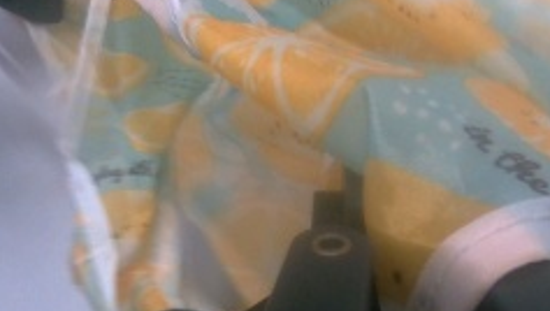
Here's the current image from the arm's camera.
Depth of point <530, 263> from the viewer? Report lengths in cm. 6 cm
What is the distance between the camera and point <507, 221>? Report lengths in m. 0.07 m
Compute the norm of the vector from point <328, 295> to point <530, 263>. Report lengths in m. 0.03 m
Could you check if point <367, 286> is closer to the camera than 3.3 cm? nope
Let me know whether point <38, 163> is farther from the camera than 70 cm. nope
